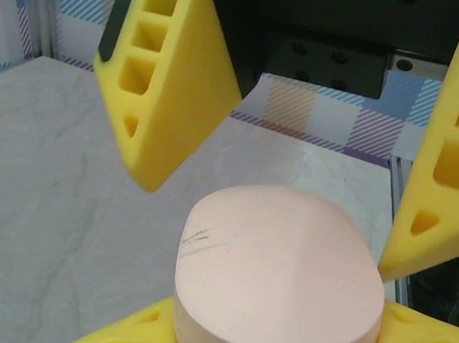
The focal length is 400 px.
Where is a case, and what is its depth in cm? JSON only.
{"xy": [276, 299], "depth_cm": 6.4}
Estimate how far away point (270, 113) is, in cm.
78.7
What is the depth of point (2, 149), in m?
0.525
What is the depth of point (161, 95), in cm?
10.8
